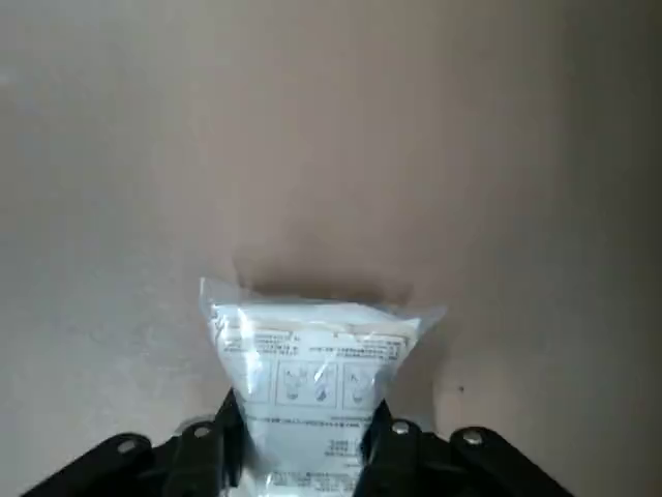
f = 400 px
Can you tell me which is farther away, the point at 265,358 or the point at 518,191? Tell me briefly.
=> The point at 518,191, by depth.
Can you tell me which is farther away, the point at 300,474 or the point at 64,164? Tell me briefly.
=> The point at 64,164, by depth.
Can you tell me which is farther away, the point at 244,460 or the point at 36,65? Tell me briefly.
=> The point at 36,65, by depth.
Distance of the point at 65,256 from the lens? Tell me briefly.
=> The camera is 159 millimetres from the point at 65,256.
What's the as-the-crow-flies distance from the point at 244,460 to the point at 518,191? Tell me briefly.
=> About 131 millimetres.
